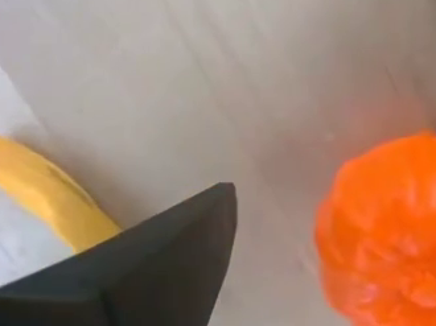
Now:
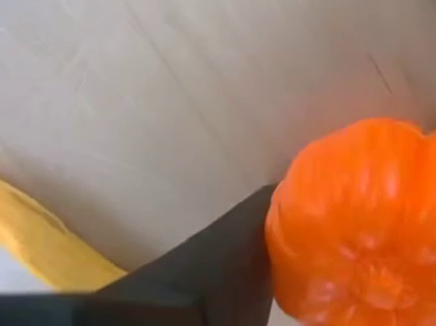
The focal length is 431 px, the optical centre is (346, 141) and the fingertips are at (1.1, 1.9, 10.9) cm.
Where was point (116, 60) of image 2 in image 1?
[151, 53]
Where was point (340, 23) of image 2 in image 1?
[356, 28]
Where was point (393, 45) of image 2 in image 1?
[403, 51]
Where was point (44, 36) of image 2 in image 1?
[89, 28]
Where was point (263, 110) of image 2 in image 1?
[280, 107]
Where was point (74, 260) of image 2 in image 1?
[98, 233]
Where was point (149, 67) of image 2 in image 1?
[180, 61]
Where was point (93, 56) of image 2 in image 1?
[130, 48]
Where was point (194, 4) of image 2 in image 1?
[225, 7]
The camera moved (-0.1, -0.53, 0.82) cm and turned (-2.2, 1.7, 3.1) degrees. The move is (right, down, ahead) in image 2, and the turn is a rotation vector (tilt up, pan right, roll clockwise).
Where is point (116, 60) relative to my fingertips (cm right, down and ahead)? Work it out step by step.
In image 1: (151, 53)
Lens distortion: small
Corrected for the turn = (151, 53) rotated by (2.2, -1.7, -3.1) degrees = (129, 46)
Parallax in y = 46 - 60 = -14 px
Pixels from centre = 46 - 141 = -95 px
Depth = (focal length · move down - pixels from centre · move ahead) / parallax = (431 · (-0.53) - (-95) · 0.82) / (-14) = (-228.43 - (-77.9)) / (-14) = -150.53 / (-14) = 10.8 cm
Right of the camera = (x - centre x) · depth / focal length = (116 - 346) · 10.8 / 431 = -5.8 cm
Down from the camera = (y - centre y) · depth / focal length = (60 - 141) · 10.8 / 431 = -2.0 cm
Offset = (right, down, depth) - fingertips = (-5.8, -2.0, 10.8) - (1.1, 1.9, 10.9) = (-6.9, -3.9, -0.1) cm
Is that point where the fingertips would close? no
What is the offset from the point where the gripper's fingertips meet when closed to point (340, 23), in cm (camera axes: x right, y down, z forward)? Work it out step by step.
In image 1: (356, 28)
Lens distortion: small
Corrected for the turn = (356, 28) rotated by (2.2, -1.7, -3.1) degrees = (337, 10)
Parallax in y = 10 - 23 = -13 px
Pixels from centre = 10 - 141 = -131 px
Depth = (focal length · move down - pixels from centre · move ahead) / parallax = (431 · (-0.53) - (-131) · 0.82) / (-13) = (-228.43 - (-107.42)) / (-13) = -121.01 / (-13) = 9.3 cm
Right of the camera = (x - centre x) · depth / focal length = (340 - 346) · 9.3 / 431 = -0.1 cm
Down from the camera = (y - centre y) · depth / focal length = (23 - 141) · 9.3 / 431 = -2.5 cm
Offset = (right, down, depth) - fingertips = (-0.1, -2.5, 9.3) - (1.1, 1.9, 10.9) = (-1.2, -4.4, -1.6) cm
Is that point where the fingertips would close? no
